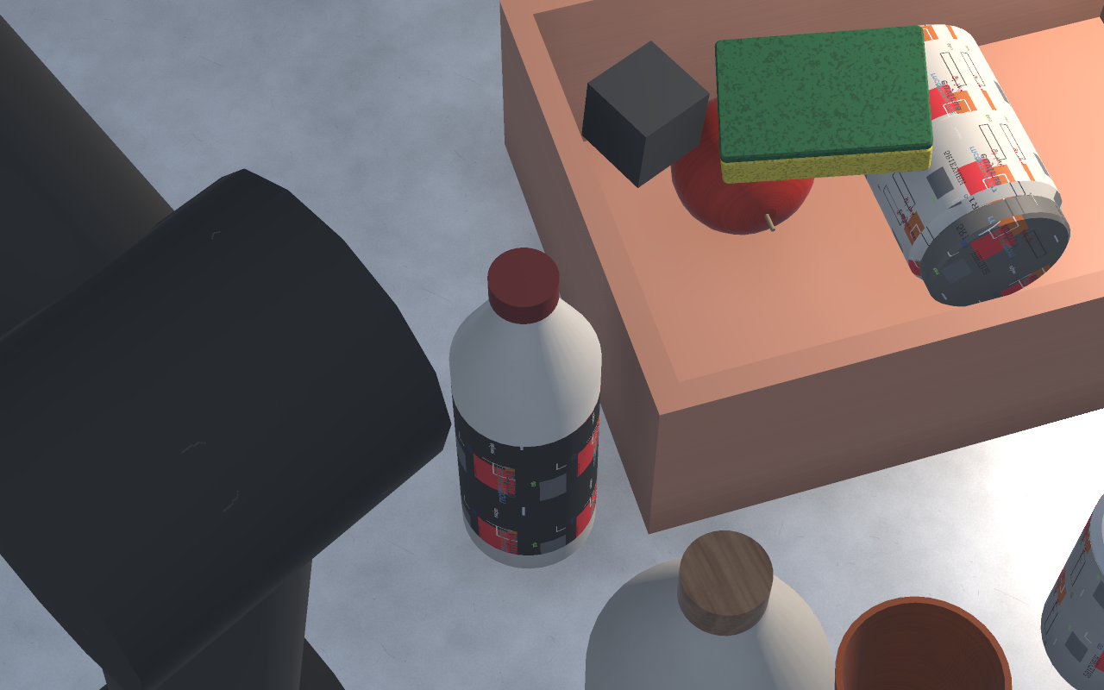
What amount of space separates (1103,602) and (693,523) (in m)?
0.212

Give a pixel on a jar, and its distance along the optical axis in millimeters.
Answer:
[973,186], 972 millimeters

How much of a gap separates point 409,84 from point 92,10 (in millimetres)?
201

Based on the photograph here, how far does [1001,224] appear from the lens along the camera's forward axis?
0.964 m

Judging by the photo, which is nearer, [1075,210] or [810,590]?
[810,590]

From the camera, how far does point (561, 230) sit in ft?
3.237

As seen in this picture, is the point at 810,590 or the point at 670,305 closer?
the point at 810,590

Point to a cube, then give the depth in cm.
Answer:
[644,113], 96.1 cm

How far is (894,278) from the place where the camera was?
1.043 m

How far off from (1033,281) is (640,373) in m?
0.278

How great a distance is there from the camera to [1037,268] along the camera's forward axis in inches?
39.88

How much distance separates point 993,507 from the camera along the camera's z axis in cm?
97.2

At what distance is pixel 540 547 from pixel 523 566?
0.023 m

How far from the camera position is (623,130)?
968mm

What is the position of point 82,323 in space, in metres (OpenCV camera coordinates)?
(-0.096, -0.004, 0.393)

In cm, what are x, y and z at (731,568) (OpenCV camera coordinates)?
(5.8, 7.2, 61.2)

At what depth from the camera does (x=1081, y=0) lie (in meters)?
1.124

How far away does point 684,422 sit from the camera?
0.875m
